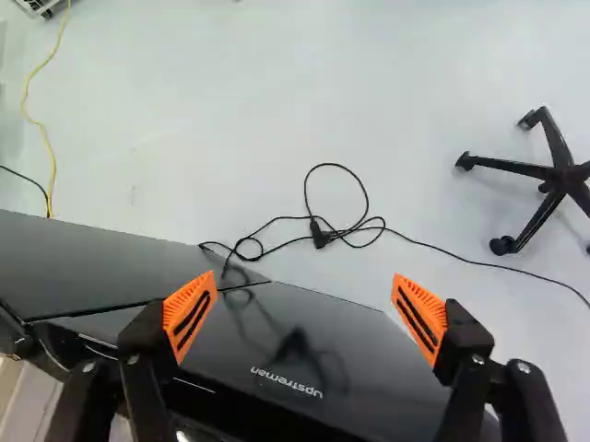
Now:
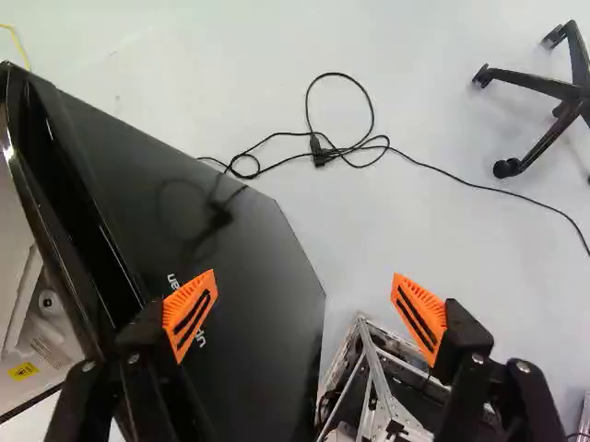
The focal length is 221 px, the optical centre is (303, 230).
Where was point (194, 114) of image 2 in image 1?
[202, 202]
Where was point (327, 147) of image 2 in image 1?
[327, 230]
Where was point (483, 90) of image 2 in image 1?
[468, 173]
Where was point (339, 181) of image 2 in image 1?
[341, 261]
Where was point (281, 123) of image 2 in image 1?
[282, 208]
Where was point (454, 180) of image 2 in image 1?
[453, 258]
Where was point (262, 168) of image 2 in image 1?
[265, 250]
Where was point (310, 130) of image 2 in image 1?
[309, 214]
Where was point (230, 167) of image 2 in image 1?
[234, 250]
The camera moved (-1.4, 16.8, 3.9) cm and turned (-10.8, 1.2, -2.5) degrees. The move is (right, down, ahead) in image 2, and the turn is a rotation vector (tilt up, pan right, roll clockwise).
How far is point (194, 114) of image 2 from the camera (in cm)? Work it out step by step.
In image 1: (202, 202)
Lens distortion: small
With the camera's turn undone = (202, 202) rotated by (10.8, -1.2, 2.5) degrees = (194, 153)
Parallax in y = 153 − 114 = 39 px
Pixels from centre = 153 − 230 = -77 px
Depth = (focal length × move down − pixels from centre × move ahead) ÷ parallax = (221 × 16.8 − (-77) × 3.9) ÷ 39 = (3712.8 − (-300.3)) ÷ 39 = 4013.1 ÷ 39 = 102.9 cm
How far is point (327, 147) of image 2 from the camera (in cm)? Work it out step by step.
In image 1: (327, 230)
Lens distortion: small
With the camera's turn undone = (327, 230) rotated by (10.8, -1.2, 2.5) degrees = (324, 189)
Parallax in y = 189 − 147 = 42 px
Pixels from centre = 189 − 230 = -41 px
Depth = (focal length × move down − pixels from centre × move ahead) ÷ parallax = (221 × 16.8 − (-41) × 3.9) ÷ 42 = (3712.8 − (-159.9)) ÷ 42 = 3872.7 ÷ 42 = 92.2 cm
